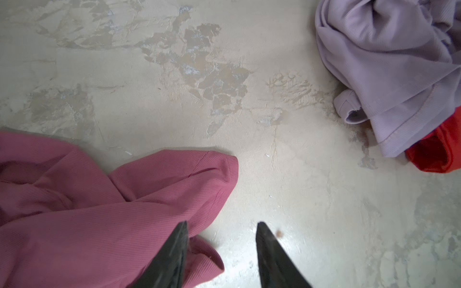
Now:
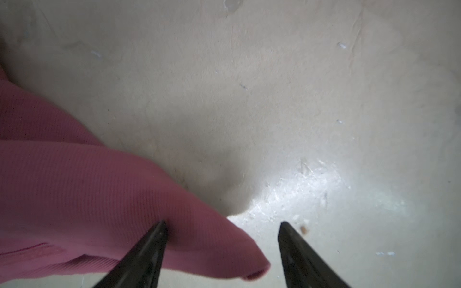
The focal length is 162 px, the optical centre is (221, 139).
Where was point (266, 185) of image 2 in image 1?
[230, 239]
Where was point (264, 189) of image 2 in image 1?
[229, 242]
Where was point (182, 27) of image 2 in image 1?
[183, 141]
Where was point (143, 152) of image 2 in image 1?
hidden
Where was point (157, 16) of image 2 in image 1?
[169, 135]
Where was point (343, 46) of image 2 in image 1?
[267, 155]
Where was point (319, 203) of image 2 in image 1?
hidden
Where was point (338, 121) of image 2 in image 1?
[270, 196]
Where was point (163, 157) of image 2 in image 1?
hidden
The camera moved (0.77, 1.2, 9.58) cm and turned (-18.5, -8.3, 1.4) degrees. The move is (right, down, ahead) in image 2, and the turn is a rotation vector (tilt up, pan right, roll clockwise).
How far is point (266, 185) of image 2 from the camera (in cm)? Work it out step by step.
In image 1: (230, 239)
Lens distortion: small, but non-square pixels can throw off triangulation
Depth ≈ 13.6 cm
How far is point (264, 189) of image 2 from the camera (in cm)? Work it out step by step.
In image 1: (229, 242)
Lens distortion: small, but non-square pixels can throw off triangulation
Depth ≈ 13.6 cm
